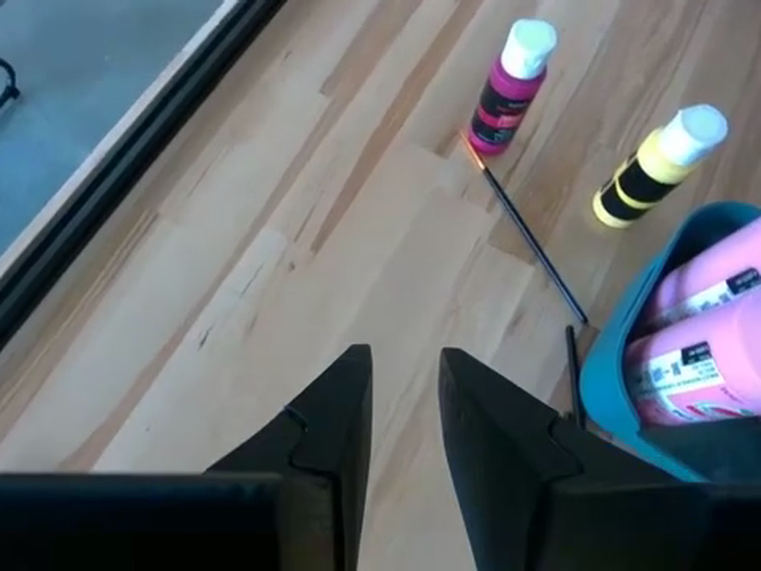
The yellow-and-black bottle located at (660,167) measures 3.3 cm across.
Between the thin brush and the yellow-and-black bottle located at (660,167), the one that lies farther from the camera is the thin brush.
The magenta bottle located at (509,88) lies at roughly 31.5 cm from the camera.
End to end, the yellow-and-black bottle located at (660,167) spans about 9.9 cm.
